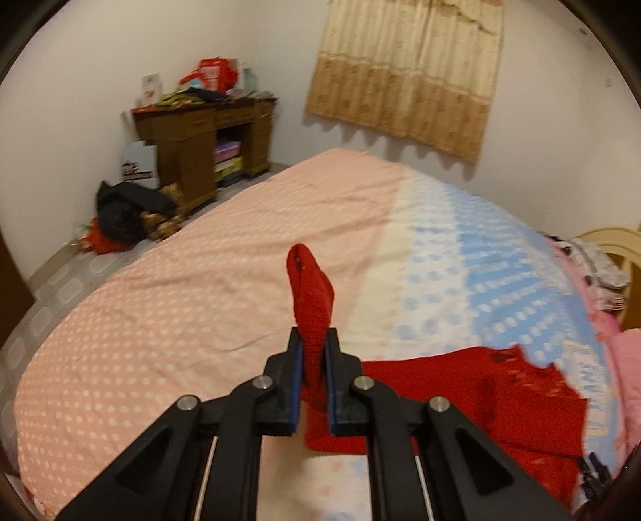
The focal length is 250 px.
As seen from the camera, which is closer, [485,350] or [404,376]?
[404,376]

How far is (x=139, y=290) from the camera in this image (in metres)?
0.320

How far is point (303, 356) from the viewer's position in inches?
3.90

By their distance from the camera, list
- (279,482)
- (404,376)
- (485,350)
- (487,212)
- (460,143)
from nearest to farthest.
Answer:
(279,482), (404,376), (485,350), (487,212), (460,143)

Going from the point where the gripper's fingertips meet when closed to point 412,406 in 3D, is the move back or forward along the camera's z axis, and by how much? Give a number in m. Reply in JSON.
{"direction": "back", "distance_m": 0.065}

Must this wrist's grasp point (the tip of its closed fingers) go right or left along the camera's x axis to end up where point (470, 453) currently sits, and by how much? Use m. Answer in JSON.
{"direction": "right", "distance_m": 0.044}

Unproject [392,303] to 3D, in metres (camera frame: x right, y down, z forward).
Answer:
(0.137, 0.051, 0.403)

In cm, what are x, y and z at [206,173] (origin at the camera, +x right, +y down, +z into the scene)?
(-73.6, -69.8, 148.4)

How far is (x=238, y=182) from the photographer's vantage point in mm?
2008

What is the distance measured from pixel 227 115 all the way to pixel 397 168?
4.029 feet

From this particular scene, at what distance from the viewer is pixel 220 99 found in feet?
4.062

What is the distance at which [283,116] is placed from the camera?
1930mm

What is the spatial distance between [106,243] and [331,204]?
142.7cm

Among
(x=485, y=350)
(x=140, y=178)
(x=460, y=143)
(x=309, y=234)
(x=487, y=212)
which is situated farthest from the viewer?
(x=460, y=143)

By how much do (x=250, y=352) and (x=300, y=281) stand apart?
20.2cm

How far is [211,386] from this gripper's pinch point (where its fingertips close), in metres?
0.189

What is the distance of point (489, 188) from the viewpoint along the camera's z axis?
63.81 inches

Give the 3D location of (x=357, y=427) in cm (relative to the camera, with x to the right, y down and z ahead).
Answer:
(1.3, 4.5, 6.1)

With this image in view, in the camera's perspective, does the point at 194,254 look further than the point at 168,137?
No

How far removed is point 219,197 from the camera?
1.756m

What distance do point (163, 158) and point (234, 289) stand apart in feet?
4.858

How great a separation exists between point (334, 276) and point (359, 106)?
184.7 centimetres

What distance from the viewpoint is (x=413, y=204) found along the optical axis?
0.752 metres

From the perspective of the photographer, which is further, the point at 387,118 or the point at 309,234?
the point at 387,118

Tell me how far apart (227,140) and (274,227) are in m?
1.692

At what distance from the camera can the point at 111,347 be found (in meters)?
0.236

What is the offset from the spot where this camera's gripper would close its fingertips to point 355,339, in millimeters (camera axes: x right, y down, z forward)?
(62, 59, 210)
